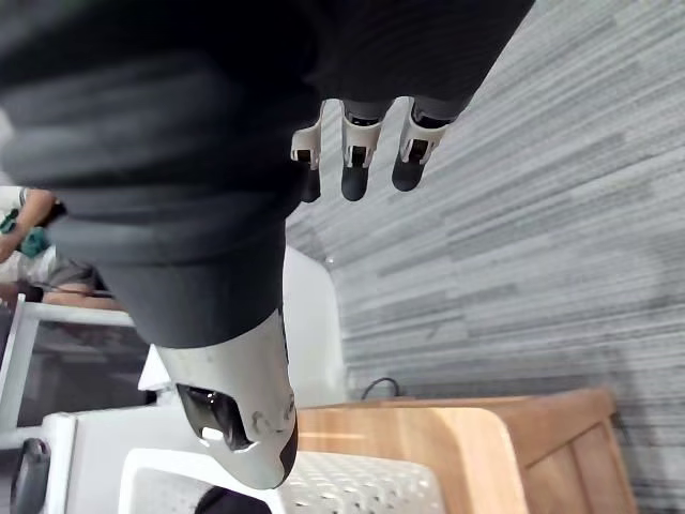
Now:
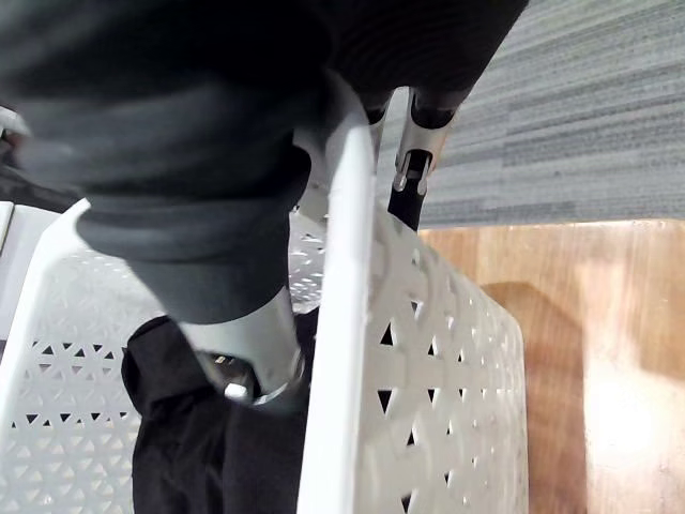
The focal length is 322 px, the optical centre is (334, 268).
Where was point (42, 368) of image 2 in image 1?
out of view
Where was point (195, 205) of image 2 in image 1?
on the gripper
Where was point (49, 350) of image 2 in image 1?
out of view
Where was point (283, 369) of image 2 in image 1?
on the gripper
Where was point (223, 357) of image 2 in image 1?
on the gripper
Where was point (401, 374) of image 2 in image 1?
out of view
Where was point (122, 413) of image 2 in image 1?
out of view
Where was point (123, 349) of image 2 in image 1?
out of view
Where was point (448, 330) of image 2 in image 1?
out of view
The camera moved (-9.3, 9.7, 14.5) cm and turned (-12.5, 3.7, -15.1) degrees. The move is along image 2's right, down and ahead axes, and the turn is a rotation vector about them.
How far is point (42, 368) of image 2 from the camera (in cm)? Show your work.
Same point in image 1: out of view, so can't triangulate
Depth by eye ≈ 18.7 cm
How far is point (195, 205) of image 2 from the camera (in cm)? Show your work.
Same point in image 1: it moves with the camera, so can't triangulate
Depth by eye ≈ 4.8 cm
